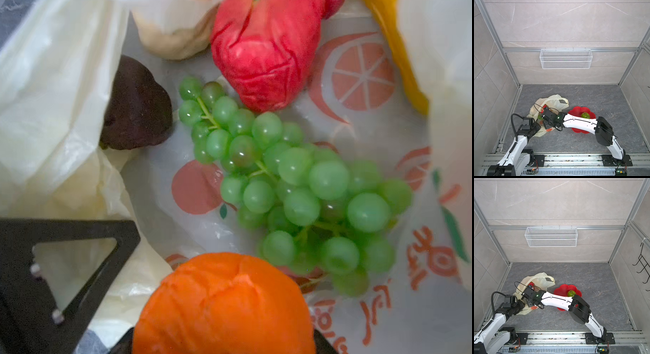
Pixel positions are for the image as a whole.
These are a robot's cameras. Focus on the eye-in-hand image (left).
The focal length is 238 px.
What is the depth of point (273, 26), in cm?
12.4
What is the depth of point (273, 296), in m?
0.074
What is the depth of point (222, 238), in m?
0.180
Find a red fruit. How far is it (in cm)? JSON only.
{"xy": [268, 45], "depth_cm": 12.5}
